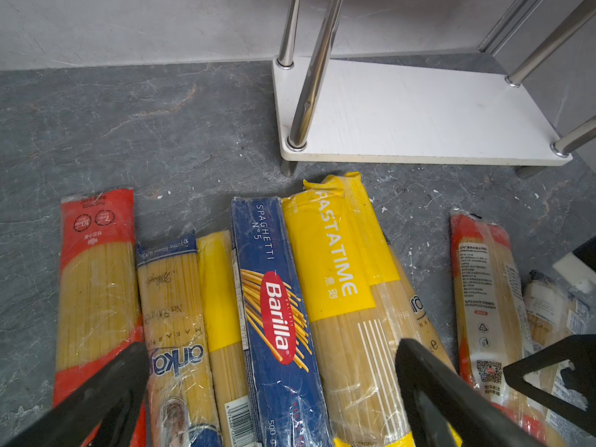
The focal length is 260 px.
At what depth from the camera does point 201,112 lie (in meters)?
0.422

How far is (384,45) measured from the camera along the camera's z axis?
0.623 metres

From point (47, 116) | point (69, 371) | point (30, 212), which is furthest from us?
point (47, 116)

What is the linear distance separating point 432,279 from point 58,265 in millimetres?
497

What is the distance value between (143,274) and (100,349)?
76mm

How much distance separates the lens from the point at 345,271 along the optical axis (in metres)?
0.289

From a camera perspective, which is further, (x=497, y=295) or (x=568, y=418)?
(x=497, y=295)

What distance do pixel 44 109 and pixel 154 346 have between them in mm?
395

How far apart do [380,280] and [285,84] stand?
30.4 cm

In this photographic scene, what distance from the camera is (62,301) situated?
252mm

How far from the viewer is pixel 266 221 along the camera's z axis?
306 mm

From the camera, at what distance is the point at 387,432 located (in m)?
0.233

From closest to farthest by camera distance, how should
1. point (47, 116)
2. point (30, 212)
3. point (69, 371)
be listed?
point (69, 371) < point (30, 212) < point (47, 116)

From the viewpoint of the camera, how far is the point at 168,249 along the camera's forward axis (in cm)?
28.9

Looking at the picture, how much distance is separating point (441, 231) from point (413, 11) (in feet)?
1.552

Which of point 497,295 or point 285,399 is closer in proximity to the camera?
point 285,399

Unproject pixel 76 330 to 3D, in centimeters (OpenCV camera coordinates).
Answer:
(-22.4, 10.1, 24.2)

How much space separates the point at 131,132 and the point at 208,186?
15.6 centimetres

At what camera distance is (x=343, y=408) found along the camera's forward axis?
0.811 feet

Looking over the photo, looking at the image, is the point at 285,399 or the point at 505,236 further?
the point at 505,236

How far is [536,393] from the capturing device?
254 millimetres

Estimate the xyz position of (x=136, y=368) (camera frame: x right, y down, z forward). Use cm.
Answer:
(-5.6, 4.7, 8.5)

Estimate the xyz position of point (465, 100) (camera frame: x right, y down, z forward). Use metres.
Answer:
(0.297, -0.206, 0.479)
